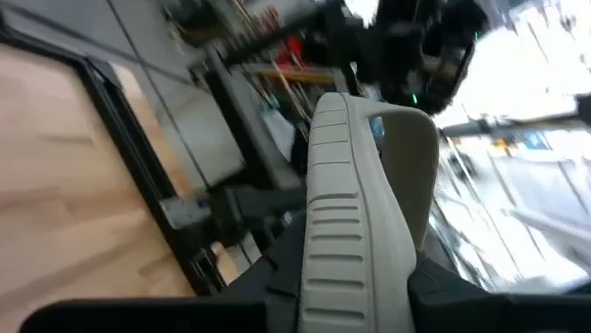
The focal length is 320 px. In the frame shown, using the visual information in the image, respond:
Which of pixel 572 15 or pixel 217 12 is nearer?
pixel 572 15

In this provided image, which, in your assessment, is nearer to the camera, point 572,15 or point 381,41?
point 381,41

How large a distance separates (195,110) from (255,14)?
1996 mm

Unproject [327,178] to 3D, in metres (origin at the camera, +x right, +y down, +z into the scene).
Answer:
(0.010, 0.004, 0.096)

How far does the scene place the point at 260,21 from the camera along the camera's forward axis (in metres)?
4.641

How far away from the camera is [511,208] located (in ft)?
11.685

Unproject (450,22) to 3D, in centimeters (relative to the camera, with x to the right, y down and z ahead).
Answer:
(16.9, -15.7, 35.0)

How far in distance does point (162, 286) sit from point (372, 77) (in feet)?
1.424

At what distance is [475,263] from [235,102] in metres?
3.984

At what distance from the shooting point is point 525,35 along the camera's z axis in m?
2.484

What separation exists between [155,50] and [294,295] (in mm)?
3698

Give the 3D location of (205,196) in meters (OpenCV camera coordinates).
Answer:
(-0.201, 0.068, 0.728)

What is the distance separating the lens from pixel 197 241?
55.7cm

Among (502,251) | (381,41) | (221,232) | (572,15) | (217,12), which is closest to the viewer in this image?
(381,41)

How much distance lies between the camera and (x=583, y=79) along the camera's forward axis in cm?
212.2

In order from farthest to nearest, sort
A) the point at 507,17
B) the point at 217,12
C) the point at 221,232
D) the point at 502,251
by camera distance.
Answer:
the point at 217,12, the point at 502,251, the point at 507,17, the point at 221,232

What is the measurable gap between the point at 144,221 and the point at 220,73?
0.522 metres

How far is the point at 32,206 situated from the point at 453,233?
4.346 meters

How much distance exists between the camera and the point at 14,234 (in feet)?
1.125

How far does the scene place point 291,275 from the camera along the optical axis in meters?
0.066

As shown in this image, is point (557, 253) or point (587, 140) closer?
point (587, 140)

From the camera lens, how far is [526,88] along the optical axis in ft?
8.701

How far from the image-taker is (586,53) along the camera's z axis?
2.078 metres
